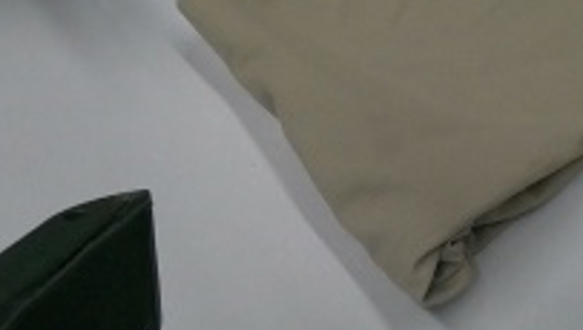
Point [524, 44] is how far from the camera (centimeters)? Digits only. 24.4
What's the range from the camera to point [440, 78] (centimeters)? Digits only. 23.9
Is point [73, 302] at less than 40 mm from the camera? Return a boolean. false
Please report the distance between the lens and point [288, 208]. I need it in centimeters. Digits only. 22.9
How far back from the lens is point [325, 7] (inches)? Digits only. 11.4
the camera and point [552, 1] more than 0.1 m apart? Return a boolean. true
